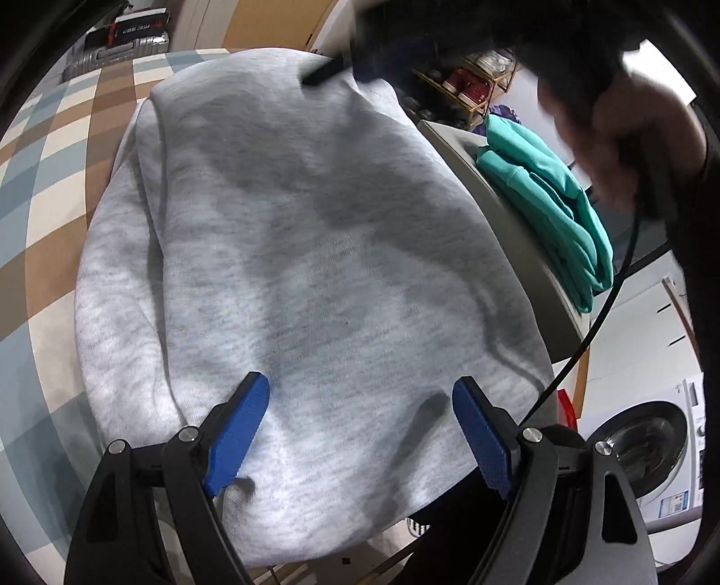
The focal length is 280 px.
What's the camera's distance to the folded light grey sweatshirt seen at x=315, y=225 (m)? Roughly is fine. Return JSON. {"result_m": 0.13}
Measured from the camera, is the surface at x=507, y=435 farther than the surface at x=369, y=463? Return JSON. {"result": false}
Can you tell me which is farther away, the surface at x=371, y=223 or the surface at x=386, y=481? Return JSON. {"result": "surface at x=371, y=223"}
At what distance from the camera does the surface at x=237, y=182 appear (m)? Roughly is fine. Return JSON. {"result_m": 0.13}
